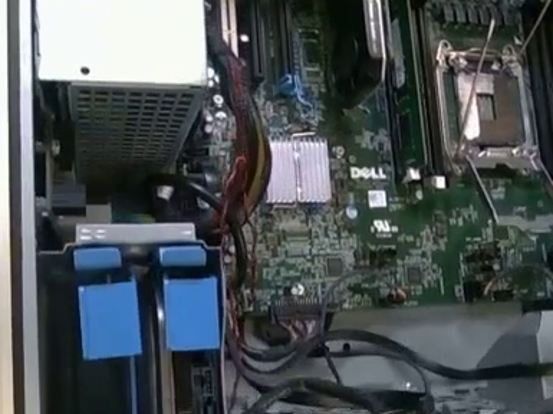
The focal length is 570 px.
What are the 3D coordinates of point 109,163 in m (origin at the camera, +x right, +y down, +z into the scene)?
(-0.087, -0.023, 0.296)

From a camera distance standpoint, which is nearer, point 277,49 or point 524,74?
point 277,49

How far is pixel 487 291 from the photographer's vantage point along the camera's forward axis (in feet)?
1.33

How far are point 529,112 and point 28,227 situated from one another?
0.39 meters

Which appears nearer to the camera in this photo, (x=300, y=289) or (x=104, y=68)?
(x=104, y=68)

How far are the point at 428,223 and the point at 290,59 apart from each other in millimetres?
146

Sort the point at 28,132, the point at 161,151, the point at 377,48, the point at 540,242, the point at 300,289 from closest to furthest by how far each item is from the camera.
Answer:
1. the point at 28,132
2. the point at 161,151
3. the point at 377,48
4. the point at 300,289
5. the point at 540,242

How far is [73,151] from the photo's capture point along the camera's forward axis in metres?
0.23

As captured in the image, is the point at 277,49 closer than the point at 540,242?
Yes

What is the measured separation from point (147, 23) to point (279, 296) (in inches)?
7.74

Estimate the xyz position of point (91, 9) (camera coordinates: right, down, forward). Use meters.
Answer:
(-0.068, -0.072, 0.210)

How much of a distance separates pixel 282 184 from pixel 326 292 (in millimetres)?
74

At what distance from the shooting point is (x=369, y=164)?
0.40m

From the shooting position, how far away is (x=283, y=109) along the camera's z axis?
38.8 centimetres

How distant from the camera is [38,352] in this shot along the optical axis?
17.5 centimetres

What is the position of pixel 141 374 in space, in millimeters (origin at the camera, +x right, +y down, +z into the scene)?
(-53, 66, 217)

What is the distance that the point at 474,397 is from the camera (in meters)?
0.35

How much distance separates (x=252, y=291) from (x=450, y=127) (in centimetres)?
19.1

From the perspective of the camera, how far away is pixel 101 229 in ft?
0.66

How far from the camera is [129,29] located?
21.3cm

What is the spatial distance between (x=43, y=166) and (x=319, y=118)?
21.8 cm

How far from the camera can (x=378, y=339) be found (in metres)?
0.38

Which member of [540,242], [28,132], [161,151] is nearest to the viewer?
[28,132]
